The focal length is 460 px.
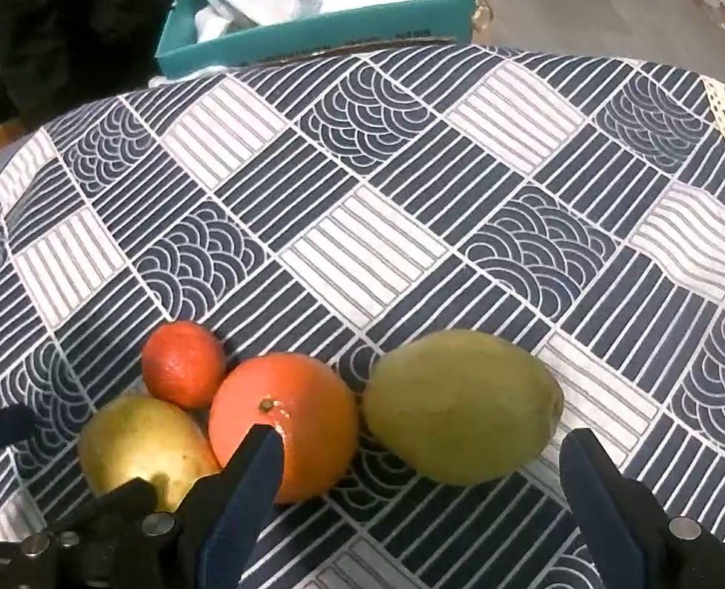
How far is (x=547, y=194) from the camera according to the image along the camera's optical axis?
26.4 cm

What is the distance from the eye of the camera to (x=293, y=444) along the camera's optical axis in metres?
0.168

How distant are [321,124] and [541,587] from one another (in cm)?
30.4

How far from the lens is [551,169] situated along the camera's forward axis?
10.66 inches

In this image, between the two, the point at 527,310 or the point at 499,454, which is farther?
the point at 527,310

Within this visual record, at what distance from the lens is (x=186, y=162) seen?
30.7 centimetres

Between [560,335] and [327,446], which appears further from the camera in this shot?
[560,335]

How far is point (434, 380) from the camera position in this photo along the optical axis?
0.168 metres

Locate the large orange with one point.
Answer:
(284, 424)

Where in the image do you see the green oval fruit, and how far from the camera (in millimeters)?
(462, 405), 158 millimeters

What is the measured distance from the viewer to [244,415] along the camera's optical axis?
6.82 inches

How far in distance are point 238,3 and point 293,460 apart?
0.499 meters

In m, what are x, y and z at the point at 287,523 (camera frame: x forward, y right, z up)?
(0.193, -0.037, -0.105)

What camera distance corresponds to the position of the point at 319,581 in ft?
0.565

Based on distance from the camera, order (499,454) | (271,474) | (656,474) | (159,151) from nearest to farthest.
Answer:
(271,474), (499,454), (656,474), (159,151)

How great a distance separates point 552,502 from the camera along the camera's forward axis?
0.184 meters

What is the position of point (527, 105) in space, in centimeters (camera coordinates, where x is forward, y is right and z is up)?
(28.6, 11.1, 13.4)

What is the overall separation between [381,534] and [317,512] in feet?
0.103

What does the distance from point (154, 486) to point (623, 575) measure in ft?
0.537
